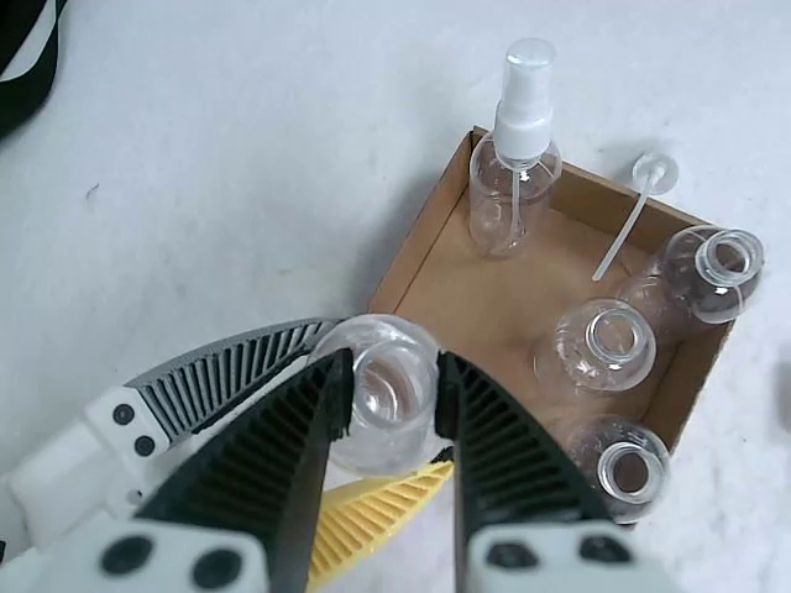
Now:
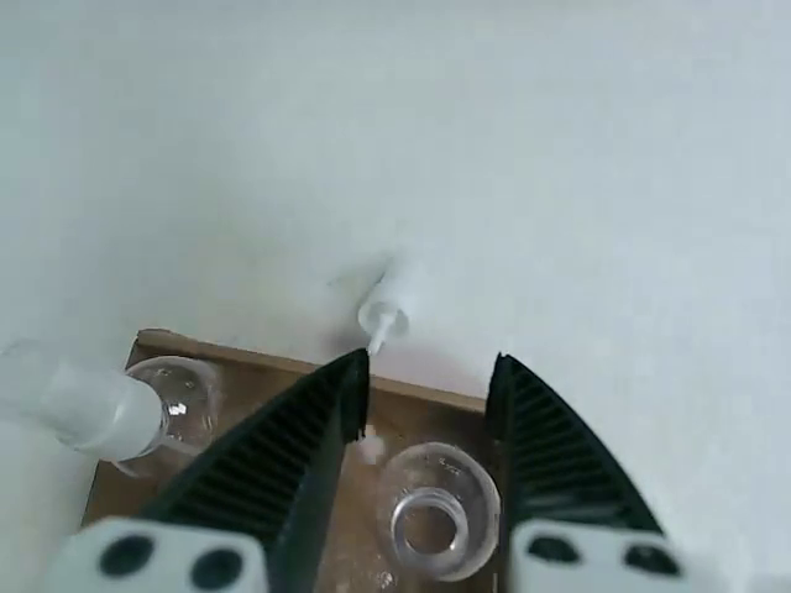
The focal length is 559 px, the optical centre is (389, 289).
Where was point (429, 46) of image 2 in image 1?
out of view
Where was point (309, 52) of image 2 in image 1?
out of view
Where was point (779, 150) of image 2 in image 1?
out of view
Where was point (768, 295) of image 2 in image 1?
out of view
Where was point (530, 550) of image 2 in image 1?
on the gripper
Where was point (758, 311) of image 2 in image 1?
out of view
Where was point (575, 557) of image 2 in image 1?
on the gripper
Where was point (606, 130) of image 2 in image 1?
out of view
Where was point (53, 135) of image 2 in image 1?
out of view
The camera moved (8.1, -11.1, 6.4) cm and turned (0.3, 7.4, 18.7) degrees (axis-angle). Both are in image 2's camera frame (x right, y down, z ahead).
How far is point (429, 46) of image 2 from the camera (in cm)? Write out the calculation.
Match in image 1: out of view, so can't triangulate
Depth by eye ≈ 31.4 cm
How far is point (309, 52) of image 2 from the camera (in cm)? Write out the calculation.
Match in image 1: out of view, so can't triangulate
Depth by eye ≈ 32.0 cm
